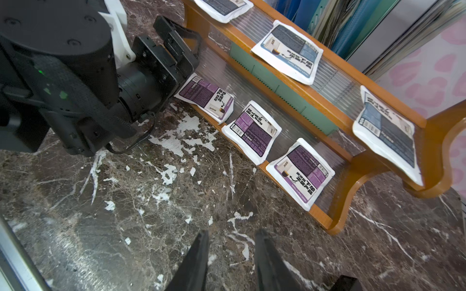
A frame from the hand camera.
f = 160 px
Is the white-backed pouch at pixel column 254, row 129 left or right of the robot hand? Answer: right
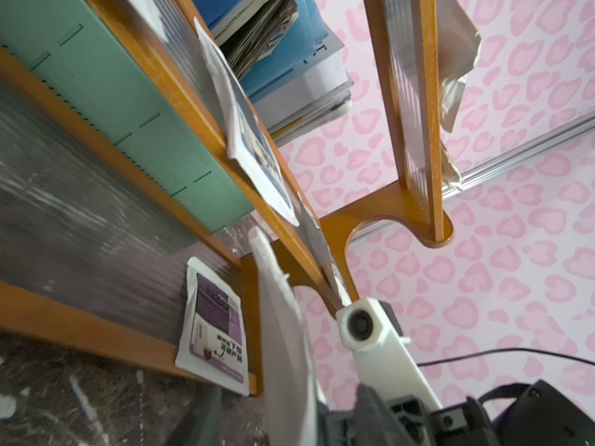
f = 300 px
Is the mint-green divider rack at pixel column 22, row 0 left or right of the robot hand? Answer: left
